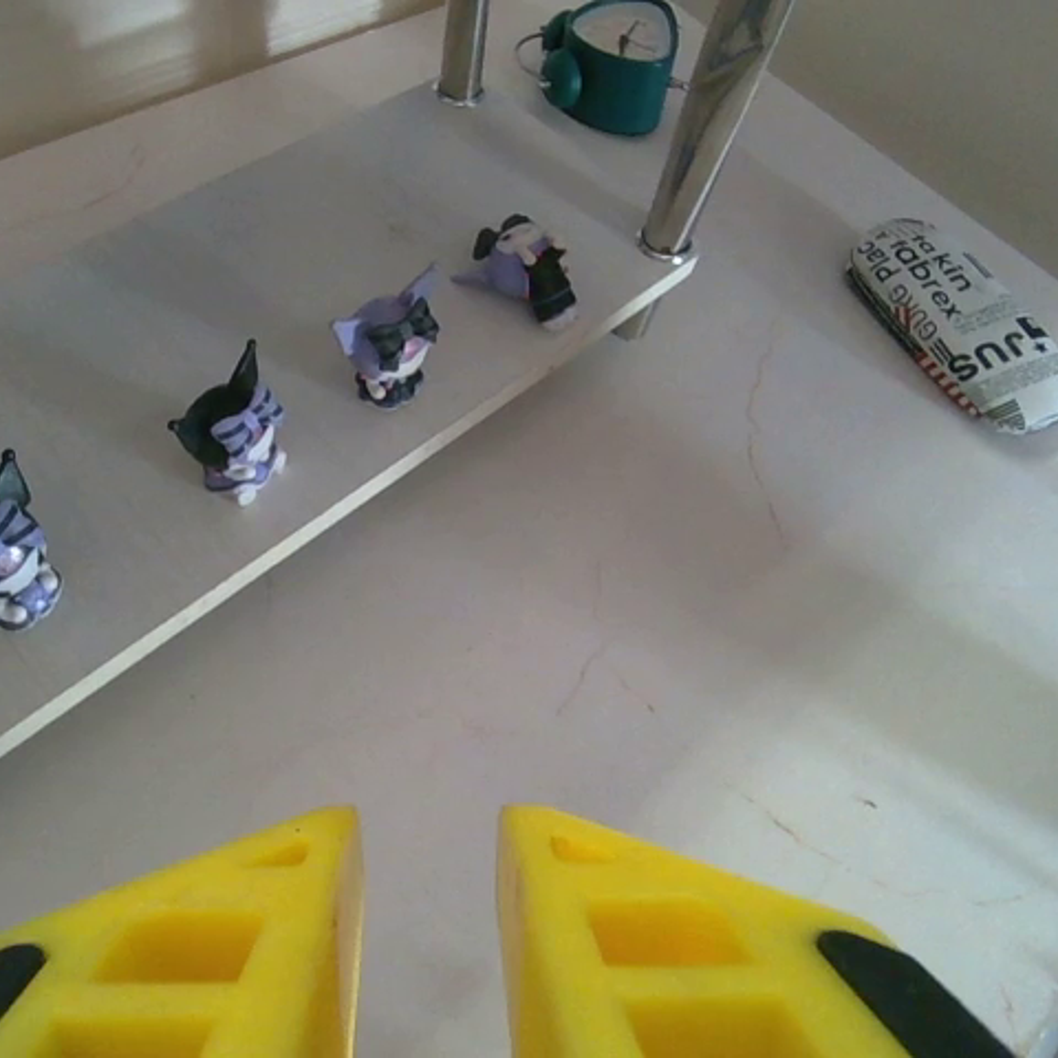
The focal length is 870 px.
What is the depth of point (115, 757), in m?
0.37
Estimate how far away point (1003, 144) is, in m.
0.63
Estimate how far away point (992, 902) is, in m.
0.37
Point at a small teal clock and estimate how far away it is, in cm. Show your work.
Position in the image: (607, 49)
Opposite edges: (543, 68), (671, 68)
Span in the image = 671 − 543 = 128 px
True span ≈ 8.5 cm
Depth = focal length × true span / span in the image = 870 × 8.5 / 128 = 57.8 cm
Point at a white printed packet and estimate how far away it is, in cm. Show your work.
Position in the image: (926, 287)
Opposite edges: (867, 232), (1054, 419)
Span in the image = √((1054 − 867)² + (419 − 232)²) = 264 px
True span ≈ 15.7 cm
Depth = focal length × true span / span in the image = 870 × 15.7 / 264 = 51.7 cm
